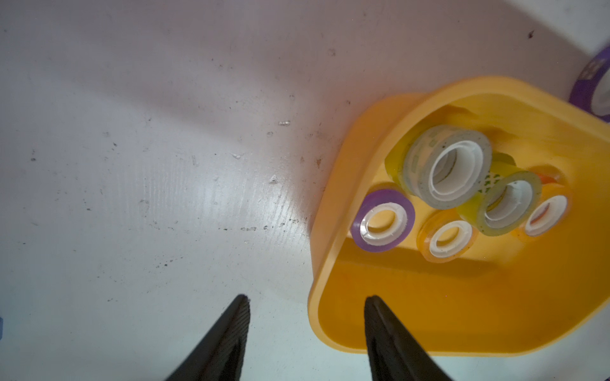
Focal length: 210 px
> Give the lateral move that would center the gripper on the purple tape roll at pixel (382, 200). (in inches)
right by 2.3 inches
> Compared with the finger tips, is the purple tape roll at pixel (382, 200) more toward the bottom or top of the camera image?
top
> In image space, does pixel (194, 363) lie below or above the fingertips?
below
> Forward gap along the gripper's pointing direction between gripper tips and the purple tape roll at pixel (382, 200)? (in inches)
3.2 inches
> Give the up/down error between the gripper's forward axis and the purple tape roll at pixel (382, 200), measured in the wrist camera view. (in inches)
up by 0.2 inches
